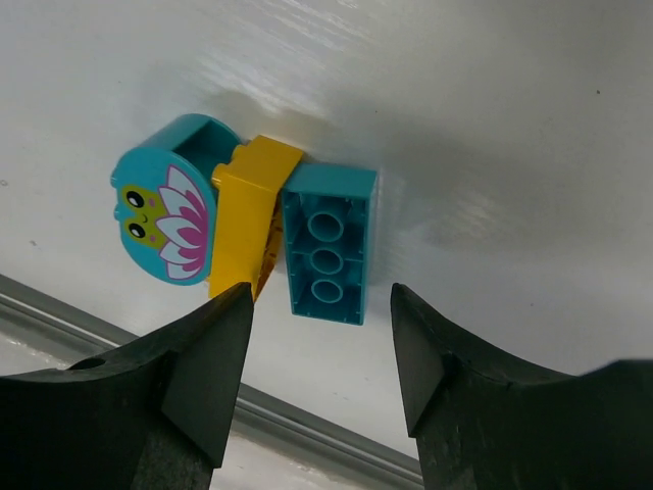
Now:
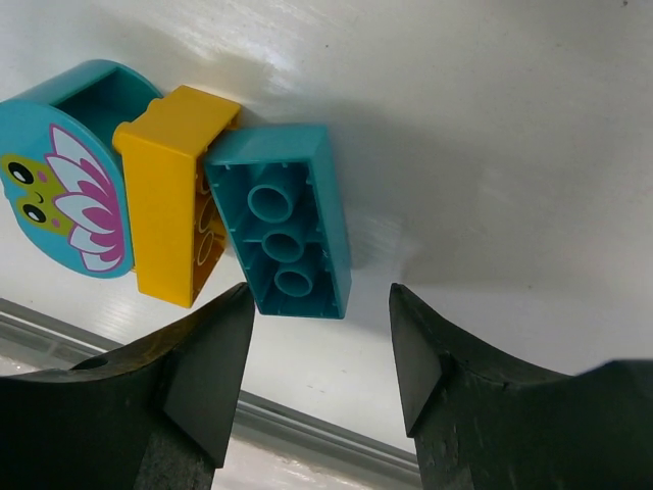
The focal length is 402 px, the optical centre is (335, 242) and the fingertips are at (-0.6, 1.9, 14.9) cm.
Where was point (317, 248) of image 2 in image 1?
[355, 266]
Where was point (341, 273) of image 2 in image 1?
[368, 286]
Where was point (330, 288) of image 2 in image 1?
[357, 298]
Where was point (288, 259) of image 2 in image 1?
[328, 271]
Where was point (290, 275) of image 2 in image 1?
[325, 284]
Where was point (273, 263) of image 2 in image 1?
[313, 272]
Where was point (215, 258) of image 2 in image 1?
[268, 273]
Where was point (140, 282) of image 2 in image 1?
[211, 289]
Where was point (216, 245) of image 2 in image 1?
[269, 262]
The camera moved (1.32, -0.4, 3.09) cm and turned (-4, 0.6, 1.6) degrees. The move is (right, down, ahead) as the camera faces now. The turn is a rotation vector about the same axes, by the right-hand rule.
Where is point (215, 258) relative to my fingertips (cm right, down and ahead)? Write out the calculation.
Match in image 1: (268, 273)
Lens distortion: small
Corrected for the turn = (268, 273) rotated by (4, -0.6, -1.6) degrees = (264, 247)
Shift in x = 264 - 215 = 49 px
Pixels from centre = 264 - 335 = -71 px
Depth = (focal length × move right - pixels from centre × move ahead) / shift = (402 × 1.32 - (-71) × 3.09) / 49 = (530.64 - (-219.39)) / 49 = 750.03 / 49 = 15.3 cm
Right of the camera = (x - centre x) × depth / focal length = (215 - 335) × 15.3 / 402 = -4.6 cm
Down from the camera = (y - centre y) × depth / focal length = (258 - 242) × 15.3 / 402 = 0.6 cm
From the fingertips = (right, down, depth) - fingertips = (-4.6, 0.6, 15.3) - (-0.6, 1.9, 14.9) = (-4.0, -1.3, 0.4) cm
Would the fingertips close on that exact spot? maybe
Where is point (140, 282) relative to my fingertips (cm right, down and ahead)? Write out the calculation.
Match in image 1: (211, 289)
Lens distortion: small
Corrected for the turn = (211, 289) rotated by (4, -0.6, -1.6) degrees = (208, 264)
Shift in x = 208 - 140 = 68 px
Pixels from centre = 208 - 335 = -127 px
Depth = (focal length × move right - pixels from centre × move ahead) / shift = (402 × 1.32 - (-127) × 3.09) / 68 = (530.64 - (-392.43)) / 68 = 923.07 / 68 = 13.6 cm
Right of the camera = (x - centre x) × depth / focal length = (140 - 335) × 13.6 / 402 = -6.6 cm
Down from the camera = (y - centre y) × depth / focal length = (282 - 242) × 13.6 / 402 = 1.4 cm
From the fingertips = (right, down, depth) - fingertips = (-6.6, 1.4, 13.6) - (-0.6, 1.9, 14.9) = (-6.0, -0.5, -1.3) cm
Would the fingertips close on that exact spot? no
